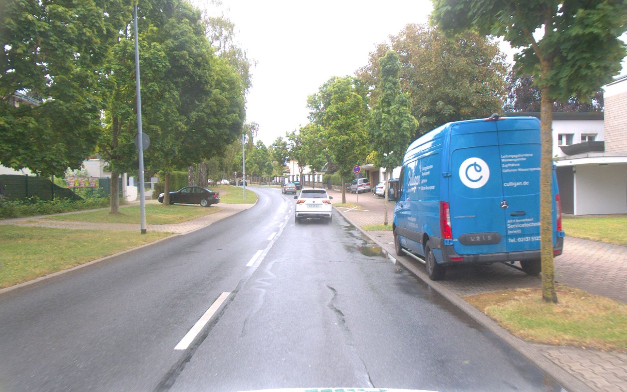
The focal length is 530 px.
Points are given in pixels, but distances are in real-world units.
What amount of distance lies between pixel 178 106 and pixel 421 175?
692 inches

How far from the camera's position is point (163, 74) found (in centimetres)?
2342

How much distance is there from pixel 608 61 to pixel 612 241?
8979 millimetres

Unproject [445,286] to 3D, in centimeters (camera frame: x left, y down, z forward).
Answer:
(-206, 146, 857)

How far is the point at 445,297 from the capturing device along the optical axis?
7.94m

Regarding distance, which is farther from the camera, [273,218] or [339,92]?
[339,92]

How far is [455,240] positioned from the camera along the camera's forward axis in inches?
327

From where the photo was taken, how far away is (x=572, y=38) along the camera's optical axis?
625 cm

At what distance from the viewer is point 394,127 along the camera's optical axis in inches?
840

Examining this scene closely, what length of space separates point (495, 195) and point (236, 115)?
26976mm

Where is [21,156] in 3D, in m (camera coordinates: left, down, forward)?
(7.96, -0.93, 14.12)

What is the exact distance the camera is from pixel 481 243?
27.1ft

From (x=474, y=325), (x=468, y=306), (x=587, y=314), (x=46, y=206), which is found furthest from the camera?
(x=46, y=206)

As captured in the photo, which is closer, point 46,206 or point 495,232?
point 495,232

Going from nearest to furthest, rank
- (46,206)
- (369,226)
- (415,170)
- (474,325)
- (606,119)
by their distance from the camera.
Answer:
(474,325) < (415,170) < (369,226) < (46,206) < (606,119)

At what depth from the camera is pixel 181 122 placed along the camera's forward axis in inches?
966

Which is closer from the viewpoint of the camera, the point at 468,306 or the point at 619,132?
the point at 468,306

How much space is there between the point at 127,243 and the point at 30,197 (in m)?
13.6

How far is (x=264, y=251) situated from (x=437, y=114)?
2165cm

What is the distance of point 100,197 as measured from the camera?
33929mm

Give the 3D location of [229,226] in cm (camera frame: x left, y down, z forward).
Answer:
(396, 144, 2333)

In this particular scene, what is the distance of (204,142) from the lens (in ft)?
105

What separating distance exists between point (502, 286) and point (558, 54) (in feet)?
12.2
